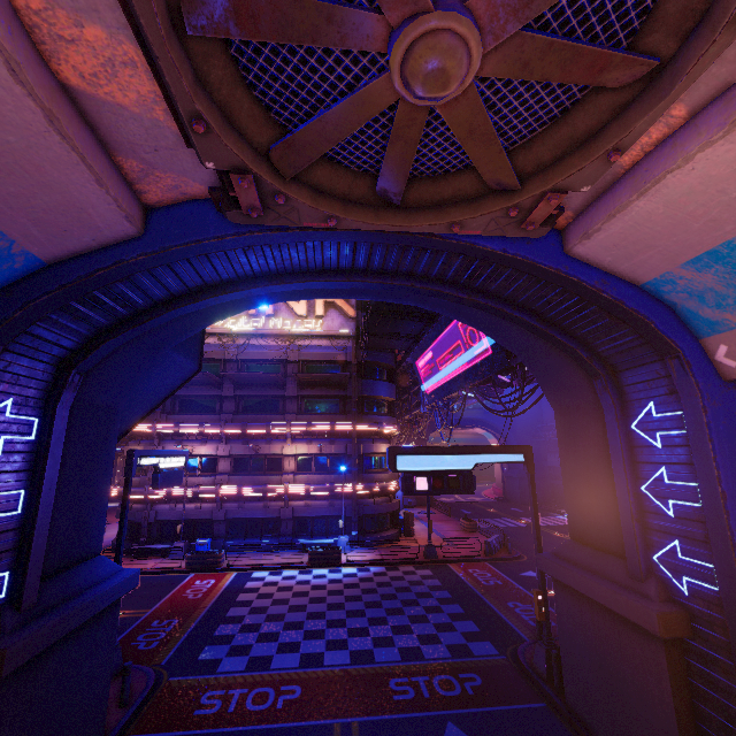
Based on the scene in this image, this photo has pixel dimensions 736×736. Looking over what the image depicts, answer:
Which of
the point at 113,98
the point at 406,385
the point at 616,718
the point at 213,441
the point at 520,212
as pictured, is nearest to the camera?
the point at 113,98

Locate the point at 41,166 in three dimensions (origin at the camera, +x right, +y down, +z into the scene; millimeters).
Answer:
(-4174, -2584, 4711)

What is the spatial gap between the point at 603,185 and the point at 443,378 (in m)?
18.7

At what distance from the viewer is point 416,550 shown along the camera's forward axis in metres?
27.1

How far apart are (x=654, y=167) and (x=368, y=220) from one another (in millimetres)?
4266

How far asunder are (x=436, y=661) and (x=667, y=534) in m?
9.52

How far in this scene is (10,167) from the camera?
180 inches

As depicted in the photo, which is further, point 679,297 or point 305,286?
point 305,286

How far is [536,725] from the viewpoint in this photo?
998 centimetres

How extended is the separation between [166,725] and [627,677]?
39.0 feet

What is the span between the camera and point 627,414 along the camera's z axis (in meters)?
8.87

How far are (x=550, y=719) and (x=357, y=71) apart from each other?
15.3 meters

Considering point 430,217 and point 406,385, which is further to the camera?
point 406,385

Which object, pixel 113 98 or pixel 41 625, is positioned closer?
pixel 113 98

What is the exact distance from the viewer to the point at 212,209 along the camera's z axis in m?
6.78

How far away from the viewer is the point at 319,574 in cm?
2255

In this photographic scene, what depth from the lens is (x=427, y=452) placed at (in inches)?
514

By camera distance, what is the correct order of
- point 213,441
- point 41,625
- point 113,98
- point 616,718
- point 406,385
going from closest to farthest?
point 113,98
point 41,625
point 616,718
point 213,441
point 406,385

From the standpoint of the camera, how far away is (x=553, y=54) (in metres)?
3.87

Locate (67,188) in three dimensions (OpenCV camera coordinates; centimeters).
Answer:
(-419, -251, 513)

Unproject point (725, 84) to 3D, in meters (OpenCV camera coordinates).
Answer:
(4.36, -3.46, 4.50)

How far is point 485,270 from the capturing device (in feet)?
27.4

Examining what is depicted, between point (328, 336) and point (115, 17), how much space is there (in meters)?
27.1
